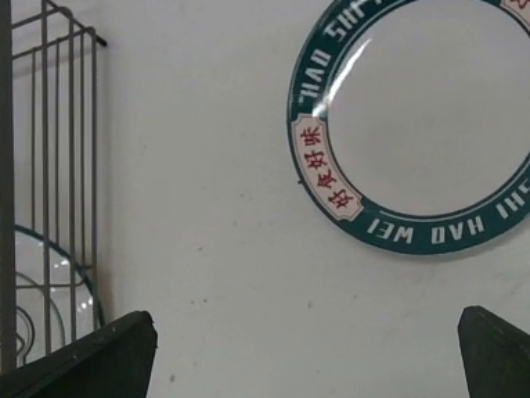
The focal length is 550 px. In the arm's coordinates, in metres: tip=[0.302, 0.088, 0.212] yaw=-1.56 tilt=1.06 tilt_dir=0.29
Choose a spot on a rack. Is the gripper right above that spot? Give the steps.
Rack: at (6, 121)
Going straight down, the gripper lands at: (462, 317)
Gap right in the image ≈ -0.263 m
Gap up in the image ≈ 0.129 m
Image right, in the arm's axes = (cos(yaw), sin(yaw)) = (cos(-1.56), sin(-1.56)) = (0.011, -1.000)
Image up, in the arm's axes = (-sin(yaw), cos(yaw)) = (1.000, 0.011)
Move = gap right × image right + gap up × image up = -0.263 × (0.011, -1.000) + 0.129 × (1.000, 0.011) = (0.126, 0.264) m
Target = tip + move = (0.302, 0.088) + (0.126, 0.264) = (0.428, 0.352) m
Length of the move = √(0.126² + 0.264²) = 0.293 m
Lined up (within 0.02 m)? 0.293 ≥ 0.02, so no
